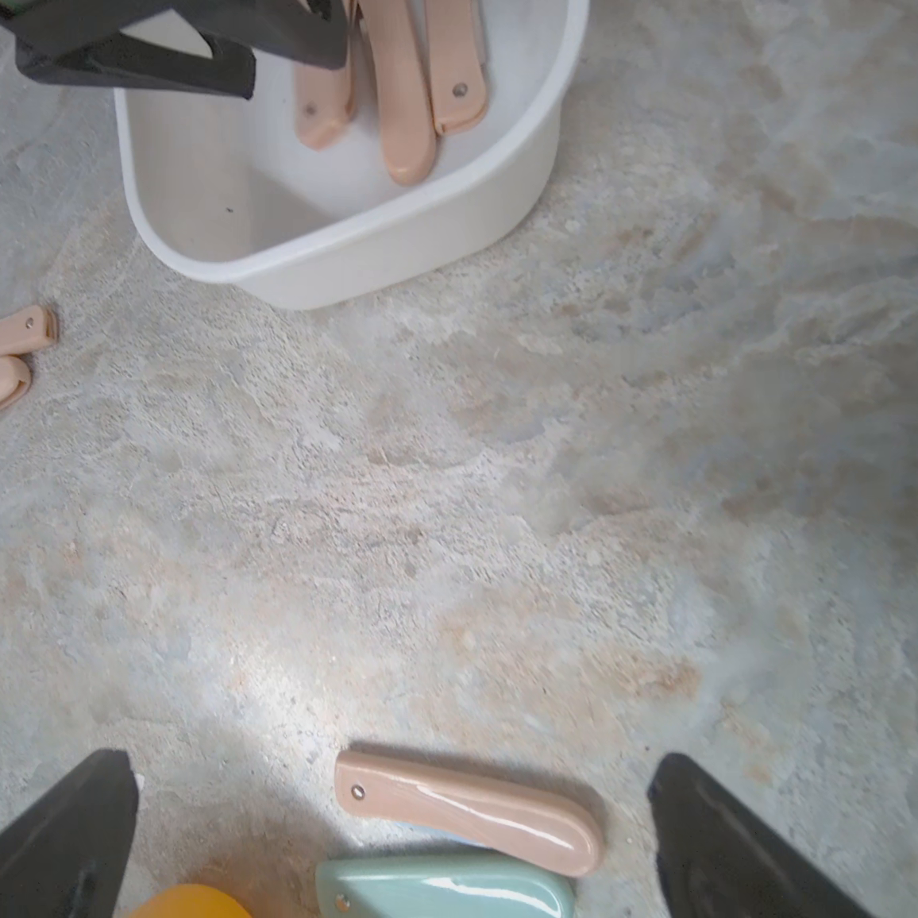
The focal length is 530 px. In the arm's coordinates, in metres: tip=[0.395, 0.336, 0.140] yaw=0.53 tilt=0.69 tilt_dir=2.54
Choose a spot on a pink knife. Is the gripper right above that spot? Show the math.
Pink knife: pixel (472, 806)
Spot straight below the gripper: (492, 651)
Gap right in the image ≈ -0.007 m
Gap up in the image ≈ -0.052 m
Image right, in the arm's axes = (cos(yaw), sin(yaw)) = (cos(0.53), sin(0.53)) = (0.863, 0.506)
Image up, in the arm's axes = (-sin(yaw), cos(yaw)) = (-0.506, 0.863)
Move = gap right × image right + gap up × image up = -0.007 × (0.863, 0.506) + (-0.052) × (-0.506, 0.863) = (0.020, -0.048) m
Goal = tip + move = (0.395, 0.336) + (0.020, -0.048) = (0.415, 0.288) m
Distance to move = √(0.020² + (-0.048)²) = 0.052 m
Lined up (within 0.02 m)? 0.052 ≥ 0.02, so no
